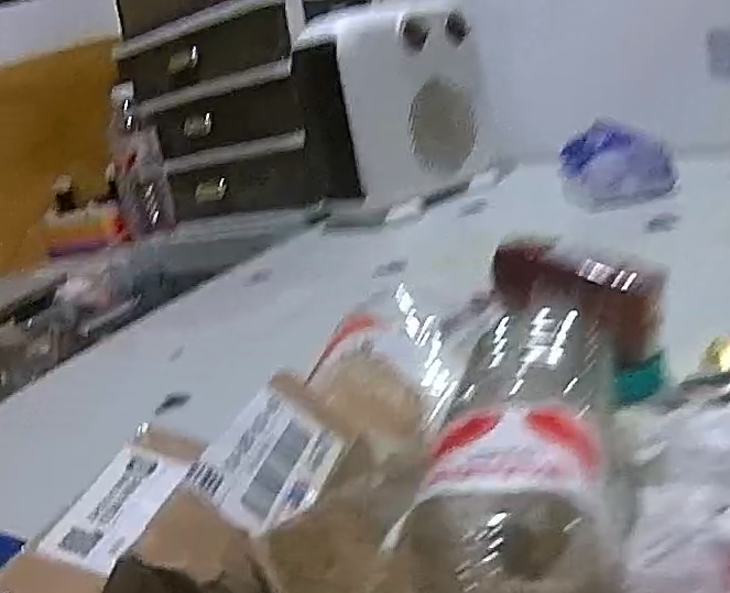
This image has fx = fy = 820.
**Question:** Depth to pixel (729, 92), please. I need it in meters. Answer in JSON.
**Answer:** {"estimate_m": 0.895}

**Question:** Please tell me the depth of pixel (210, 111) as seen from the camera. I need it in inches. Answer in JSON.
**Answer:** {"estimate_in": 42.2}

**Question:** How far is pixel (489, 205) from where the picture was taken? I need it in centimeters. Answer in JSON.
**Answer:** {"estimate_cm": 87.7}

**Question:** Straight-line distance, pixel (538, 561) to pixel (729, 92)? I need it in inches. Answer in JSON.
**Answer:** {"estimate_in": 33.6}

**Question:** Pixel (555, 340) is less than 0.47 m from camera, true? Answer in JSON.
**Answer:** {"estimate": true}

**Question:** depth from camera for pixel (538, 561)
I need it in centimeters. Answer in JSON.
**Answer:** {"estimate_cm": 20.3}

